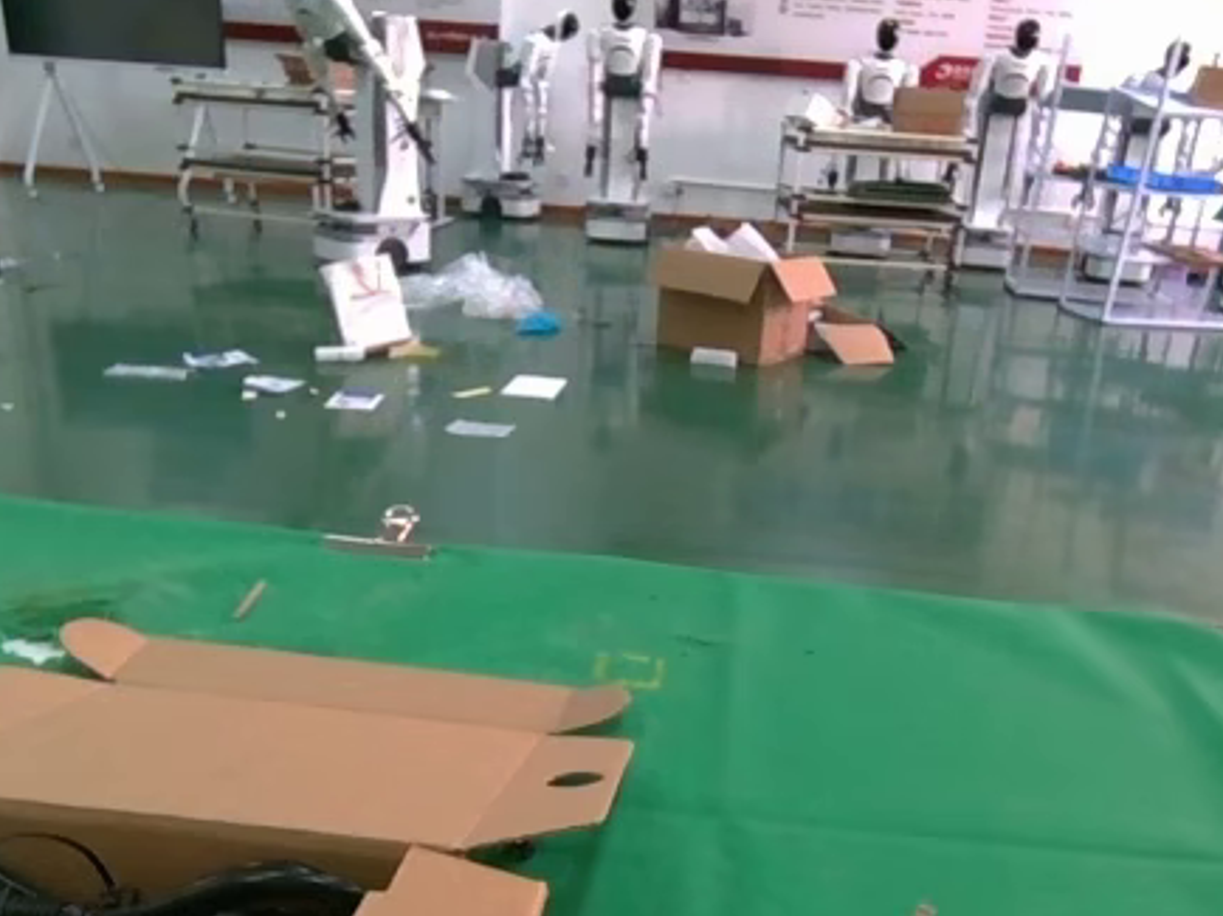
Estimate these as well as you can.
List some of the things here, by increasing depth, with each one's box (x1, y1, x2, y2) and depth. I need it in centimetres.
- open cardboard box: [651, 245, 834, 366], 394.5 cm
- clear plastic bag: [400, 254, 544, 321], 474.4 cm
- white humanoid robot: [967, 20, 1051, 240], 504.1 cm
- white humanoid robot: [465, 11, 581, 220], 569.9 cm

